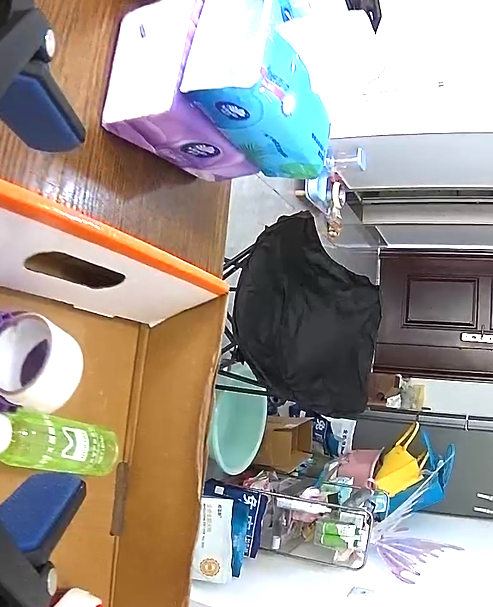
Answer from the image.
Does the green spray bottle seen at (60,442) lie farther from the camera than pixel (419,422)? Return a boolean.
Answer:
false
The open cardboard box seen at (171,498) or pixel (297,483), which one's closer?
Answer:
Of pixel (297,483) and the open cardboard box seen at (171,498), the camera is closer to the open cardboard box seen at (171,498).
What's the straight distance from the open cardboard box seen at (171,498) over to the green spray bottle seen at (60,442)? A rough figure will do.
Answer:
Taking depth into account, the open cardboard box seen at (171,498) and the green spray bottle seen at (60,442) are 11 cm apart.
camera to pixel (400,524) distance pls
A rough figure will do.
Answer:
Pixel (400,524) has a depth from the camera of 226 cm.
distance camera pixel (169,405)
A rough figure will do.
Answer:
The camera sees pixel (169,405) at a depth of 34 cm.
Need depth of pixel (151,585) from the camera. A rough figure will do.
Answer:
Relative to the camera, pixel (151,585) sits at a depth of 32 cm.
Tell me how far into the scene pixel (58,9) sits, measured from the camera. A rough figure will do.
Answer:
The camera sees pixel (58,9) at a depth of 27 cm.
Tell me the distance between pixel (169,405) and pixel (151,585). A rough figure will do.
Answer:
Going straight from pixel (169,405) to pixel (151,585) covers 14 cm.
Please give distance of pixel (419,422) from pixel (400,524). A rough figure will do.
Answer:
Going straight from pixel (419,422) to pixel (400,524) covers 59 cm.
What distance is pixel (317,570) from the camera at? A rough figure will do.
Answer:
Pixel (317,570) is at a depth of 168 cm.
